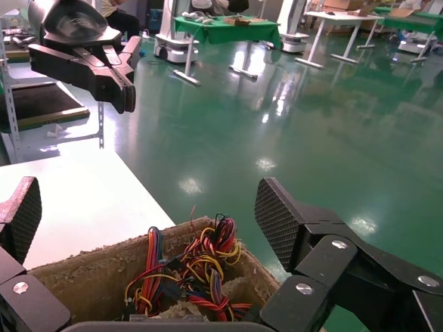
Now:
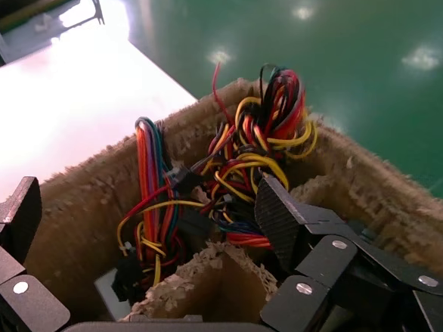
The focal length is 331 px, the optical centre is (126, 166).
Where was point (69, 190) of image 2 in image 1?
[104, 259]
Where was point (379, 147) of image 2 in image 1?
hidden
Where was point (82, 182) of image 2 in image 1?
[112, 255]
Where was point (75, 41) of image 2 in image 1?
[86, 156]
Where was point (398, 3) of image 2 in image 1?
[330, 178]
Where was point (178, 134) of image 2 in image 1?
[168, 240]
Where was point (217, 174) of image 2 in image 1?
[188, 263]
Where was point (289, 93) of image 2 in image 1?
[228, 229]
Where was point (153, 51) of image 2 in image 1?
[138, 170]
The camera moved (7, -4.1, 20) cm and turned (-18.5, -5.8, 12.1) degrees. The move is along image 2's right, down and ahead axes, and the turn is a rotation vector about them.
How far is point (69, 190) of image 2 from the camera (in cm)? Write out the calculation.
Match in image 1: (104, 259)
Lens distortion: small
Corrected for the turn = (104, 259) rotated by (18.5, 5.8, -12.1) degrees = (146, 149)
Disparity in x = 146 − 69 = 77 px
Pixels from centre = 146 − 126 = 20 px
Depth = (focal length × move right − pixels from centre × move ahead) ÷ disparity = (331 × 7 − 20 × 20) ÷ 77 = (2317 − 400) ÷ 77 = 1917 ÷ 77 = 24.9 cm
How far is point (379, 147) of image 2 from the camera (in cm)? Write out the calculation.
Match in image 1: hidden, so can't triangulate
Estimated depth ≈ 122.9 cm
